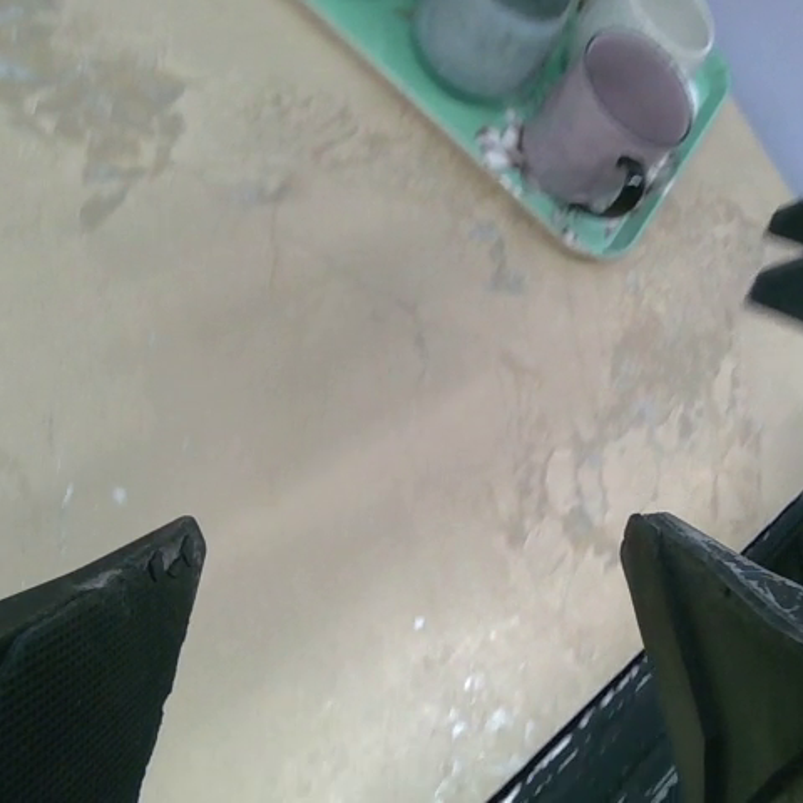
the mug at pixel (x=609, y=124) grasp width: 8.1 centimeters
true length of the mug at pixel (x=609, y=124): 11.7 centimeters
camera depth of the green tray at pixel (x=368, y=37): 48.5 centimeters
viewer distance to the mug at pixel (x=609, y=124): 44.2 centimeters
